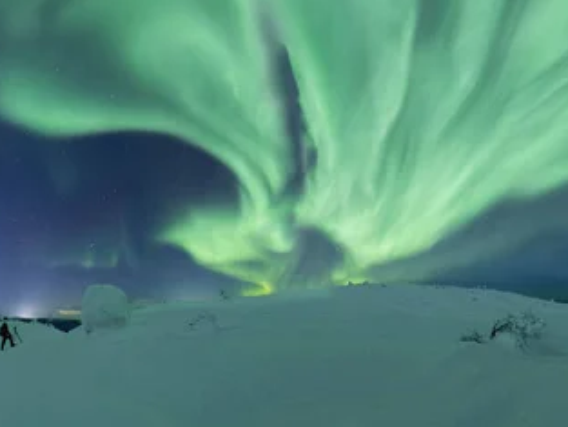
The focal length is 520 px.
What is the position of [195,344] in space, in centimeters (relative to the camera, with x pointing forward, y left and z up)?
(1324, 233, -346)

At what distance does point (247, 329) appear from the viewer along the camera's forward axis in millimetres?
15112

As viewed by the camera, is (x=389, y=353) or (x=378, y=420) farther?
(x=389, y=353)

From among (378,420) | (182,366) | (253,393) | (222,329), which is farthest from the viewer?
(222,329)

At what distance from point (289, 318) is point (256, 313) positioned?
2.11 m

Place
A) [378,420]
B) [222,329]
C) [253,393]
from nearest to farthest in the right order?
[378,420]
[253,393]
[222,329]

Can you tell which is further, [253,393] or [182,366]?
[182,366]

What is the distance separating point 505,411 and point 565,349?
4.69 m

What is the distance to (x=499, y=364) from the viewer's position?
10.1m

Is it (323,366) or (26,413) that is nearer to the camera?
(26,413)

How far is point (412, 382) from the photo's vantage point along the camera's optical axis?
9.80 meters

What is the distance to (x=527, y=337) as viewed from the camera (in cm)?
1176

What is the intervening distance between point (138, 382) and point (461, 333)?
8.78 m

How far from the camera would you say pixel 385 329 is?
15135 millimetres

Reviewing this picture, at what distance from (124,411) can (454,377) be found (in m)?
6.21

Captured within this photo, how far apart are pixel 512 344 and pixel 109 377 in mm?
8961

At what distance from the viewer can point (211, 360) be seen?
1179cm

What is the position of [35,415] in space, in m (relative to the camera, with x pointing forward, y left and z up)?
(9.13, 4.54, -3.70)

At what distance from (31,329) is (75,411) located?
3990 cm

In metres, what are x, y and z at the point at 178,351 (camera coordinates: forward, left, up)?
(12.68, 2.64, -3.50)

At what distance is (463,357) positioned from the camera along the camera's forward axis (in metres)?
10.7

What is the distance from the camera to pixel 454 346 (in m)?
11.9

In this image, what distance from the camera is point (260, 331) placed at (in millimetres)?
14721
